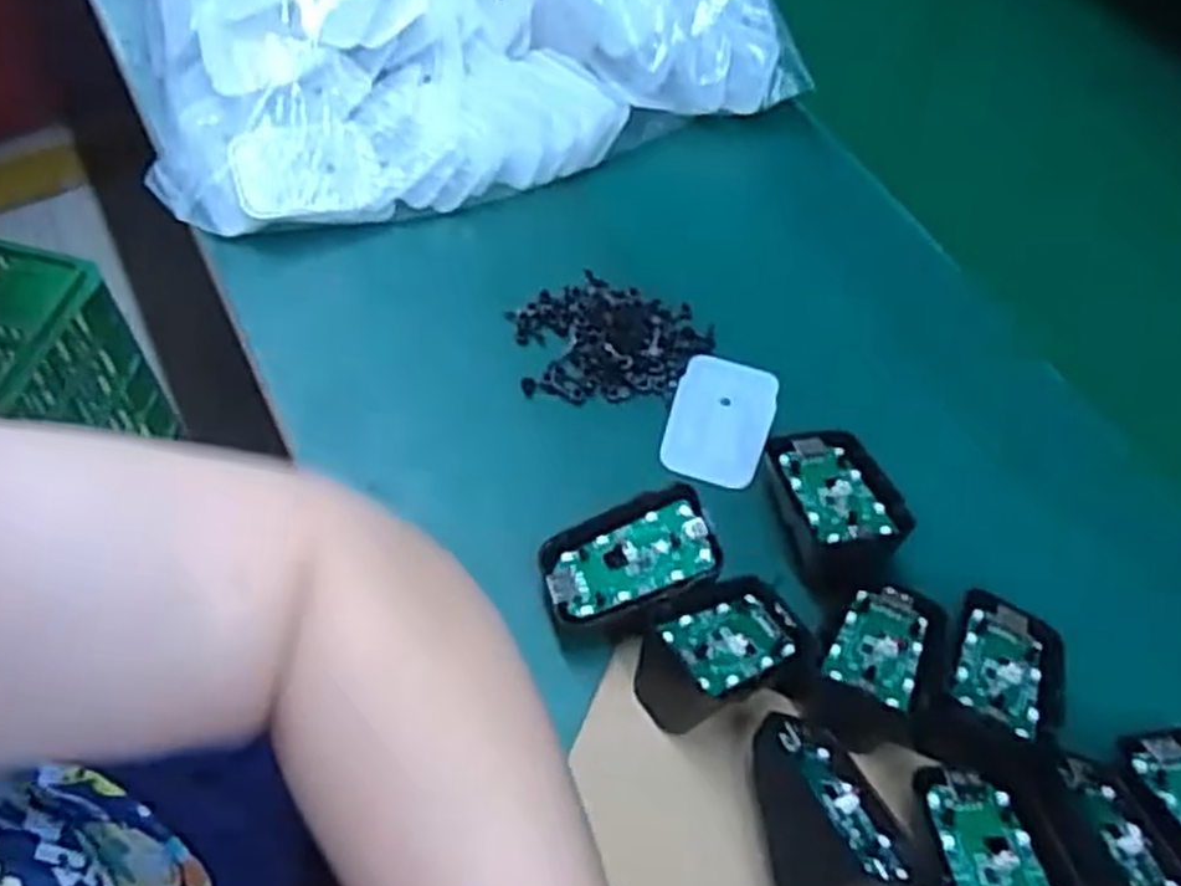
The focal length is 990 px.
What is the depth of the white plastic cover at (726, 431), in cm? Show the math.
Edges: (735, 362), (700, 483)
Physical span ≈ 6.0 cm
Apparent span = √((735 - 700)² + (483 - 362)²) = 126 px
Depth = focal length · physical span / apparent span = 990 · 6.0 / 126 = 47.1 cm
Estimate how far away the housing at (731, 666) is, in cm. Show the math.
Edges: (634, 693), (796, 618)
Physical span ≈ 6.9 cm
Apparent span = √((796 - 634)² + (693 - 618)²) = 179 px
Depth = focal length · physical span / apparent span = 990 · 6.9 / 179 = 38.2 cm
